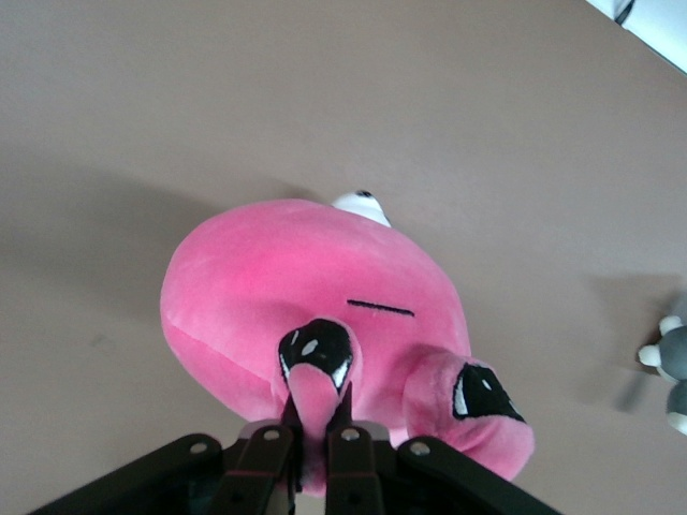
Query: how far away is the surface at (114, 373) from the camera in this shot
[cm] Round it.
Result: 53 centimetres.
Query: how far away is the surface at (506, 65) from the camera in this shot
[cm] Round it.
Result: 59 centimetres.
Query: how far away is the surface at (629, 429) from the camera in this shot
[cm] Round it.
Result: 84 centimetres.
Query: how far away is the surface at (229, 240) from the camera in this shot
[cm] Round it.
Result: 21 centimetres.
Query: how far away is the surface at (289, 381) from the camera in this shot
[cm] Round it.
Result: 14 centimetres.
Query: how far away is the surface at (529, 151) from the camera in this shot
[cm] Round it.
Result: 63 centimetres.
